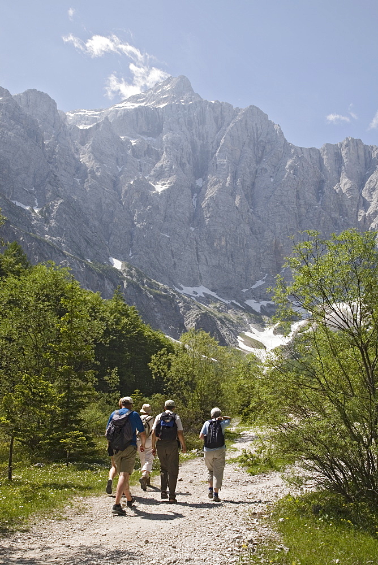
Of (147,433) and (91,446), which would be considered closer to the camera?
(147,433)

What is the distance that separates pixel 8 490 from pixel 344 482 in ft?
34.0

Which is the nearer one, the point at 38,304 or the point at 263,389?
the point at 263,389

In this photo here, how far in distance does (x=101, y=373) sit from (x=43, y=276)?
2161 centimetres

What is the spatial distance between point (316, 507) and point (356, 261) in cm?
712

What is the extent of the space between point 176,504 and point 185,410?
19.2 meters

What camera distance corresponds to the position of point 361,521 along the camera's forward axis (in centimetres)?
945

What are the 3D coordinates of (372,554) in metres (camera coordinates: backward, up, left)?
(-7.84, -5.74, -3.85)

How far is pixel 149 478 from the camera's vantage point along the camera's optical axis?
14.5m

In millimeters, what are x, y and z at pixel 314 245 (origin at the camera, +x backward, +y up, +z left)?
(-11734, 1167, -3966)

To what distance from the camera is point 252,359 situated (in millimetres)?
11922

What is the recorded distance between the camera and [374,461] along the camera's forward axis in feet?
32.5

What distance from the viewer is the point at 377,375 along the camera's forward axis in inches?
403

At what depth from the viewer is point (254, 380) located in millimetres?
11539

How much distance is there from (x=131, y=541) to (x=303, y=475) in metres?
5.95

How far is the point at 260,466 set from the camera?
786 inches

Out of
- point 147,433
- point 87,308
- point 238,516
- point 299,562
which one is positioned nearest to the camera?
point 299,562

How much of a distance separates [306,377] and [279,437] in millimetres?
1888

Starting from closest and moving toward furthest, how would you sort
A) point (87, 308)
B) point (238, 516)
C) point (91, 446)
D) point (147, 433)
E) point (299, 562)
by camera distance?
point (299, 562), point (238, 516), point (147, 433), point (91, 446), point (87, 308)

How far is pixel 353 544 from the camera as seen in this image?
328 inches

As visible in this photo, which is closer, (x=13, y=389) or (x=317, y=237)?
(x=317, y=237)

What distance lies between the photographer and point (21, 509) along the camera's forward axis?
33.6 feet

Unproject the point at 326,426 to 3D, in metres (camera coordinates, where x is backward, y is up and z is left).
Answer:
(-10.09, -3.90, -3.73)
